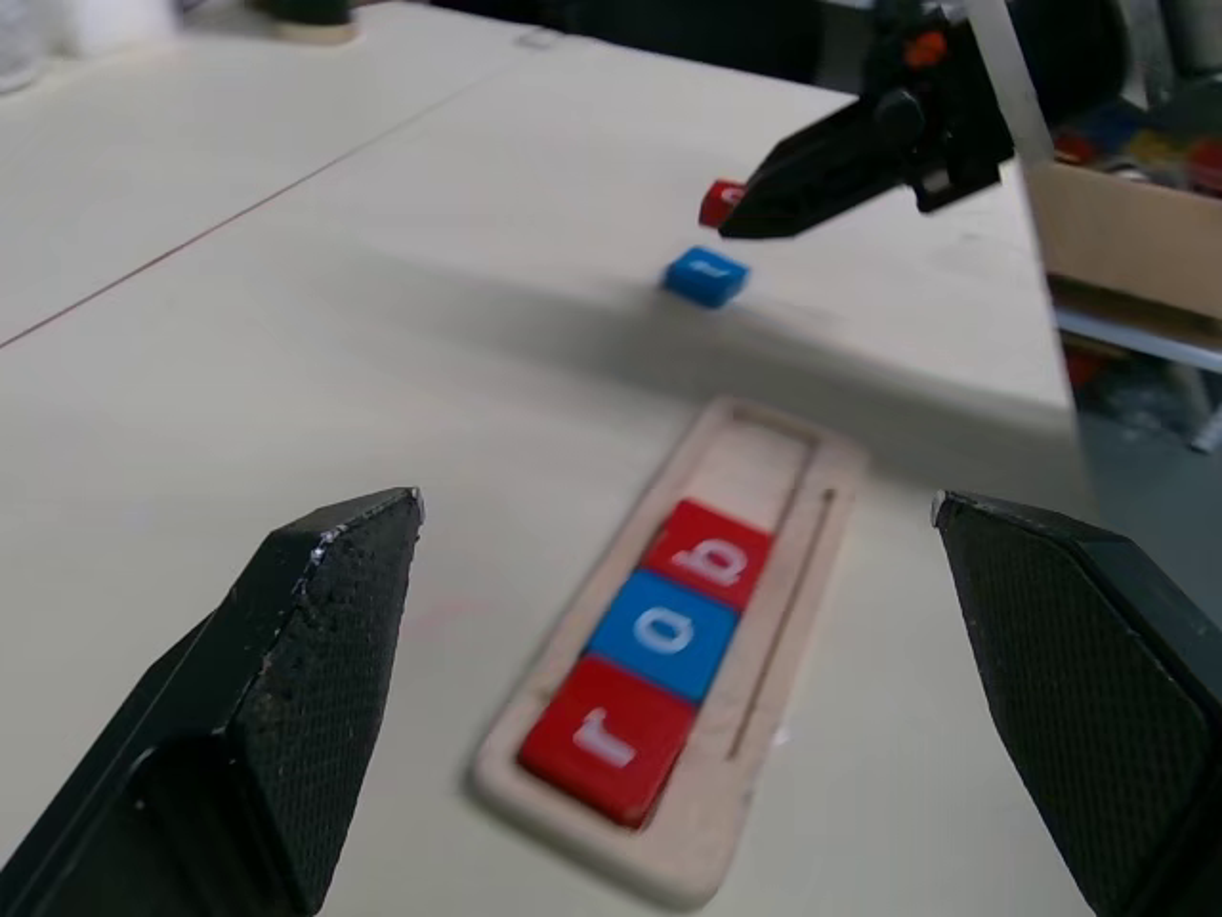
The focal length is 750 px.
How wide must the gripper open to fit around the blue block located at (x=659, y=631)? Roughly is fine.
3 centimeters

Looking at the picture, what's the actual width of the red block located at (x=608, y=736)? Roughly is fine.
3 centimeters

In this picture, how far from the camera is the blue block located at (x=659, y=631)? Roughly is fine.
19 centimeters

